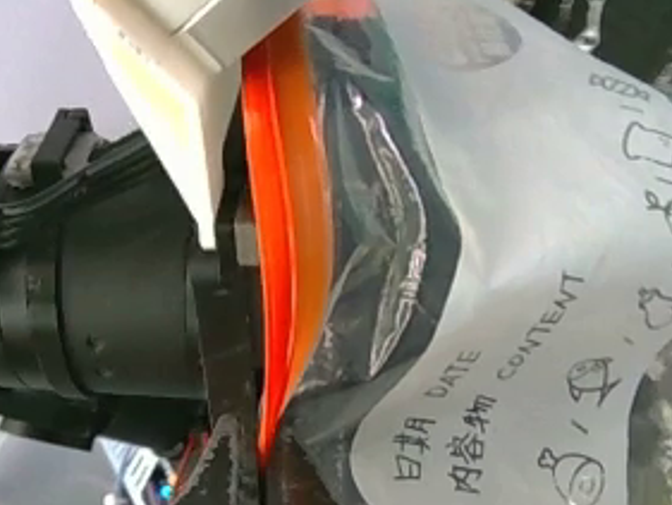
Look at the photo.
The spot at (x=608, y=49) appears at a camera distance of 17.0 inches.
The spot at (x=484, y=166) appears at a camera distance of 6.3 inches.
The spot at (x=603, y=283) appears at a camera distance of 6.3 inches.
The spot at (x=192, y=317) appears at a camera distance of 7.2 inches.
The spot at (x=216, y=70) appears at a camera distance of 5.6 inches.
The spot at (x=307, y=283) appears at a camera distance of 5.2 inches.
